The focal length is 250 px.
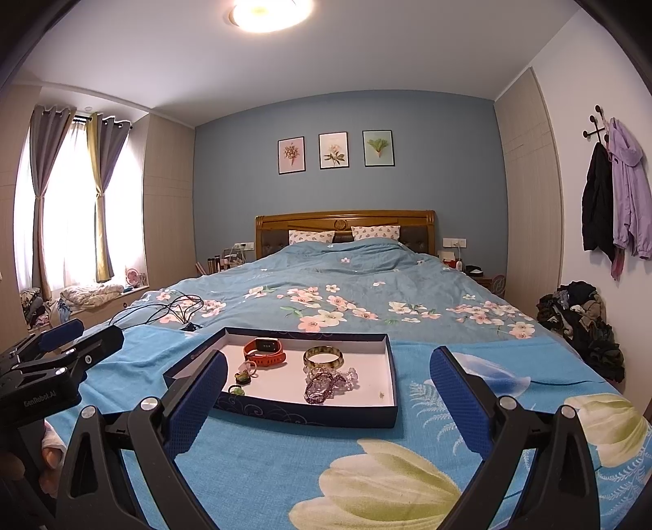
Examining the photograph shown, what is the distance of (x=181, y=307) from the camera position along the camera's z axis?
0.951 meters

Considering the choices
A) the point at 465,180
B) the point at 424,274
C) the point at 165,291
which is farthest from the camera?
the point at 465,180

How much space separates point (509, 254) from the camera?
6.803 ft

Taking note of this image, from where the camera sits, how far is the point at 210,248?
9.046 feet

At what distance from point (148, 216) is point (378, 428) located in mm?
2726

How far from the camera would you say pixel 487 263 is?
2.190 meters

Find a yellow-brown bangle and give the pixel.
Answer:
(323, 358)

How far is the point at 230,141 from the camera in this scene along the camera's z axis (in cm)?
243.1

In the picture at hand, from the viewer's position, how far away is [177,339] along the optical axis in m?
0.437

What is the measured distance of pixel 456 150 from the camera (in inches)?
78.93

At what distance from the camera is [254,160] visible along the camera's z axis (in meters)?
2.429

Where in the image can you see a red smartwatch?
(265,353)

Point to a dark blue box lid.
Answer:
(302,416)

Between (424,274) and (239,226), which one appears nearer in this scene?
(424,274)

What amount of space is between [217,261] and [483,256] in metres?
2.768

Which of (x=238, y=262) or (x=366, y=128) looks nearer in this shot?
(x=366, y=128)

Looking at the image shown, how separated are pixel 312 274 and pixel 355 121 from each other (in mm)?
1860

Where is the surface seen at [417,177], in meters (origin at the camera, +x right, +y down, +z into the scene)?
(0.866, -1.016, 2.159)

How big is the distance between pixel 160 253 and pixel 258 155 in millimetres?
1502

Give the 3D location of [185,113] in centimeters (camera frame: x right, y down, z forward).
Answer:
(-161.8, -192.2, 202.2)
